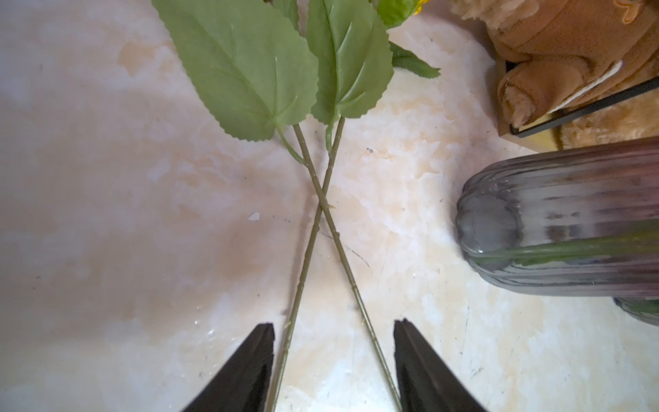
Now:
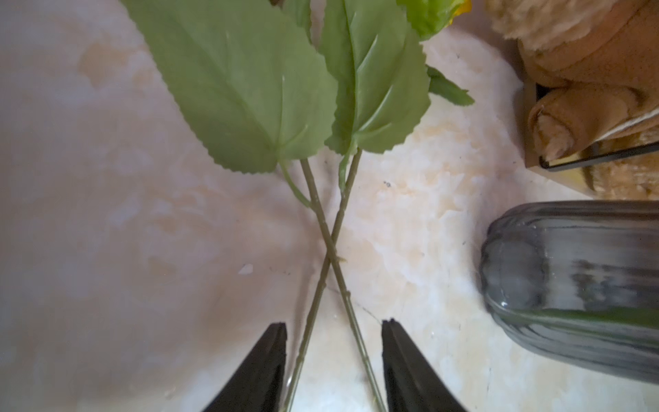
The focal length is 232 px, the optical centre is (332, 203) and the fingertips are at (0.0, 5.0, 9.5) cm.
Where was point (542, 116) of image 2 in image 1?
[508, 88]
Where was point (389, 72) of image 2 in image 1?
[362, 52]
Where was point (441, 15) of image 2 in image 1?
[407, 4]
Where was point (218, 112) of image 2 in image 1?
[226, 90]
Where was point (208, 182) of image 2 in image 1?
[221, 147]
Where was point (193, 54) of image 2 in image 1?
[206, 44]
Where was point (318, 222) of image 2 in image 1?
[311, 180]
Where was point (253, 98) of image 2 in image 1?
[253, 76]
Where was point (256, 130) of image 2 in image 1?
[257, 103]
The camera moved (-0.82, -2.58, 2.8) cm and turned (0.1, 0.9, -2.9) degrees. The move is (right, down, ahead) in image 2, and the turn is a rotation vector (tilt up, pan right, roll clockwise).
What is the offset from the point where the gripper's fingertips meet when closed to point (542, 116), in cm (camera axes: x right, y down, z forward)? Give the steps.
Same point in image 1: (508, 88)
Lens distortion: small
Without the rotation = (508, 88) rotated by (-0.1, -0.9, 2.9) degrees = (508, 99)
Disparity in x = 508 - 542 = -34 px
Pixels from centre = 508 - 332 = 176 px
Depth = (focal length * move right - pixels from centre * move ahead) / disparity = (232 * (-0.82) - 176 * 2.8) / (-34) = (-190.24 - 492.8) / (-34) = -683.04 / (-34) = 20.1 cm
Right of the camera ~ 18.2 cm
Down from the camera ~ -7.1 cm
From the fingertips = (right, down, depth) - fingertips = (18.2, -7.1, 20.1) - (0.0, 5.0, 9.5) = (18.2, -12.1, 10.6) cm
Between the fingers? no
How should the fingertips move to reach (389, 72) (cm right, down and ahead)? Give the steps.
Same point in image 1: (362, 52)
Lens distortion: small
Without the rotation = (362, 52) rotated by (-0.1, -0.9, 2.9) degrees = (366, 55)
Disparity in x = 366 - 389 = -23 px
Pixels from centre = 366 - 332 = 34 px
Depth = (focal length * move right - pixels from centre * move ahead) / disparity = (232 * (-0.82) - 34 * 2.8) / (-23) = (-190.24 - 95.2) / (-23) = -285.44 / (-23) = 12.4 cm
Right of the camera ~ 3.0 cm
Down from the camera ~ -6.6 cm
From the fingertips = (right, down, depth) - fingertips = (3.0, -6.6, 12.4) - (0.0, 5.0, 9.5) = (3.0, -11.6, 2.9) cm
Between the fingers? no
